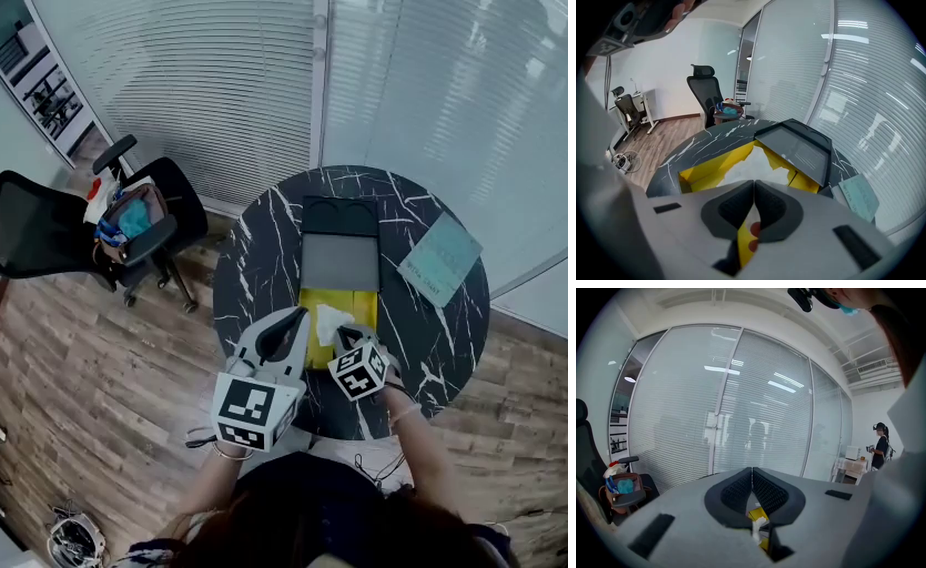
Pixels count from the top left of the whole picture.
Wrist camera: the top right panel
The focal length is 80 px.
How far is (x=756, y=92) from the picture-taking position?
103.1 centimetres

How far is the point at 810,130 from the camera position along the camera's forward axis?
0.948ft

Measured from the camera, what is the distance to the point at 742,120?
0.440 metres

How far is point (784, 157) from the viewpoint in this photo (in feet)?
0.593

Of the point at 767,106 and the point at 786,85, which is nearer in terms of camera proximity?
the point at 786,85

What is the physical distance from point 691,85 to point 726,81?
4.596 feet

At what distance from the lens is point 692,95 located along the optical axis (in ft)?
5.140

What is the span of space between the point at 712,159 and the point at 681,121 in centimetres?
231.5

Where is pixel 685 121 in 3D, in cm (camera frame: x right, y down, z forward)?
(-166.2, -42.6, 167.7)

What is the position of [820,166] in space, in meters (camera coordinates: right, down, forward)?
(0.171, 0.071, 0.167)

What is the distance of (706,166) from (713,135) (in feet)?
0.549

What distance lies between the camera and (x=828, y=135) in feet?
1.334

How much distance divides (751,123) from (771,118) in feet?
1.664

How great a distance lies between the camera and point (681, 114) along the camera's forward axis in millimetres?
1681

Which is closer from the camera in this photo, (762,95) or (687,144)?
(687,144)

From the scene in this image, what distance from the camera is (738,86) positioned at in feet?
6.813

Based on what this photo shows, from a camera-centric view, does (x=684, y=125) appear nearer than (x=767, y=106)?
No

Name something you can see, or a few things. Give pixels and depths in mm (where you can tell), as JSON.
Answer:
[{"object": "box", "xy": [707, 164], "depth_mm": 154}, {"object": "paper", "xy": [751, 164]}]
